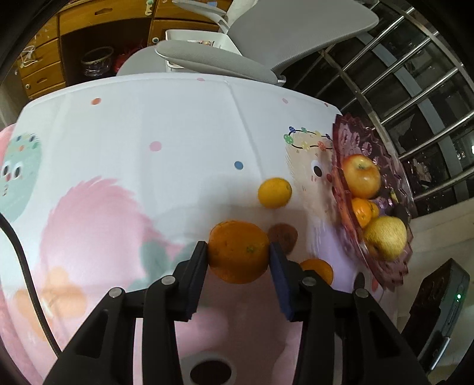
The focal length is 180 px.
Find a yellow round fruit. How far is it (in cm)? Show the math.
Pixel: (275, 190)
Edges: (258, 197), (291, 188)
Size in pixels = √((291 − 258)² + (197 − 188)²) = 34 px
Physical size ≈ 3.3 cm
Depth = focal length × physical size ÷ size in pixels = 180 × 3.3 ÷ 34 = 17.5 cm
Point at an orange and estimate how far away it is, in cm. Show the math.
Pixel: (237, 246)
Edges: (207, 250), (268, 253)
Size in pixels = √((268 − 207)² + (253 − 250)²) = 61 px
Physical size ≈ 3.8 cm
Depth = focal length × physical size ÷ size in pixels = 180 × 3.8 ÷ 61 = 11.2 cm
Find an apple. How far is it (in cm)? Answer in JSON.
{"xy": [361, 173], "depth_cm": 18.8}
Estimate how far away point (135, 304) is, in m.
0.063
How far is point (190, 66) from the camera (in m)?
0.217
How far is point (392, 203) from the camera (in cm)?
26.8
